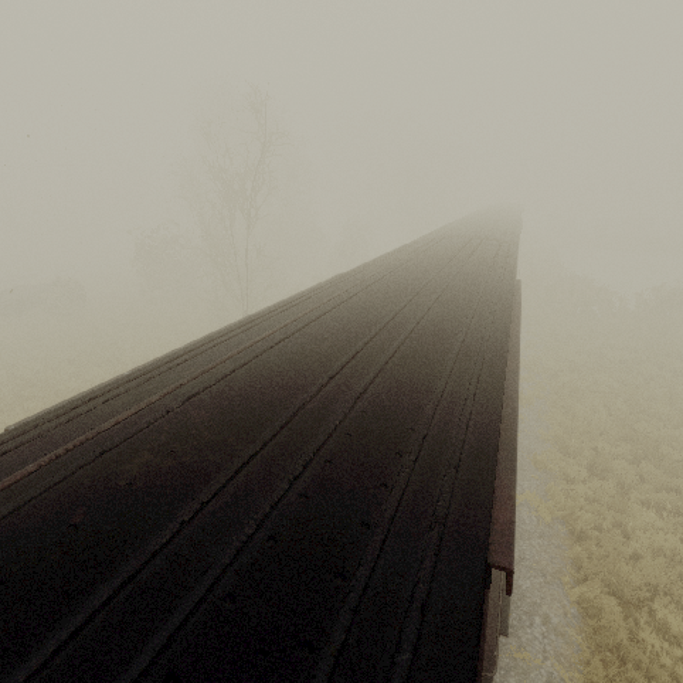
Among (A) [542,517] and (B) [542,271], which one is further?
(B) [542,271]

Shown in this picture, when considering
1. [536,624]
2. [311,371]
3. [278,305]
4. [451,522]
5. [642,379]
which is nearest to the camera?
[451,522]

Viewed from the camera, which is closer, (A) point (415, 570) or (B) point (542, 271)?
(A) point (415, 570)

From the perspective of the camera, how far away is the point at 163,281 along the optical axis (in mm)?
29846

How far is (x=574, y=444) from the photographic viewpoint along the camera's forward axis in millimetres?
12994

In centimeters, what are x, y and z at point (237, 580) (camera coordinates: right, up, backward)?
(-43, -97, -191)

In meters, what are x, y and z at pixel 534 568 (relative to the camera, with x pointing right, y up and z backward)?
(3.45, -4.04, -8.76)

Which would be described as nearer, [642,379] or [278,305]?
[278,305]

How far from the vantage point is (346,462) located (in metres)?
2.74

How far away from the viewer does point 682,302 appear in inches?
1035

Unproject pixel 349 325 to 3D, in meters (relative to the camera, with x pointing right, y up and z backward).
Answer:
(0.08, 0.20, -5.16)

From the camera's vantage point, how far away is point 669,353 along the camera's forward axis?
1963 centimetres

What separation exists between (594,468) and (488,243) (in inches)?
257

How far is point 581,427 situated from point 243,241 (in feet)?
101

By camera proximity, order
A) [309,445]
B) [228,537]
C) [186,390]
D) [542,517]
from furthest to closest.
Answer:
[542,517], [186,390], [309,445], [228,537]

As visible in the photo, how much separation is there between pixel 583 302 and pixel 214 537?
26.9m

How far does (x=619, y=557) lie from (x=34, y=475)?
963 cm

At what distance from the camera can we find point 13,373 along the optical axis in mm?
18391

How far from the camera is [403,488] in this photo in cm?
259

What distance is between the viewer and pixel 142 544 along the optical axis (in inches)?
78.9

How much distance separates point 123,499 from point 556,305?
93.0 ft
